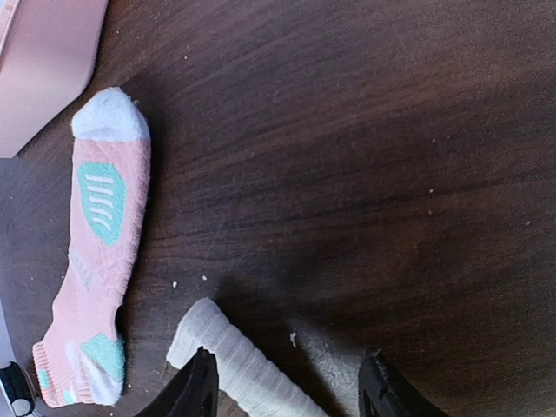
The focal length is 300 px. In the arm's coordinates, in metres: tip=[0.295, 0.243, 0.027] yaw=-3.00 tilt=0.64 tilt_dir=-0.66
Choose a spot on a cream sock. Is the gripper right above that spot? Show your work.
Cream sock: at (235, 360)
Spot straight below the gripper: (307, 345)
Gap right in the picture ≈ -0.023 m
Gap up in the picture ≈ -0.005 m
Picture right, in the arm's axes = (cos(yaw), sin(yaw)) = (cos(-3.00), sin(-3.00)) = (-0.990, -0.141)
Picture up, in the arm's axes = (-sin(yaw), cos(yaw)) = (0.141, -0.990)
Move = gap right · picture right + gap up · picture up = -0.023 · (-0.990, -0.141) + (-0.005) · (0.141, -0.990) = (0.022, 0.008) m
Goal = tip + move = (0.295, 0.243) + (0.022, 0.008) = (0.317, 0.251) m
Distance to move = √(0.022² + 0.008²) = 0.023 m
Lined up (within 0.02 m)? 0.023 ≥ 0.02, so no
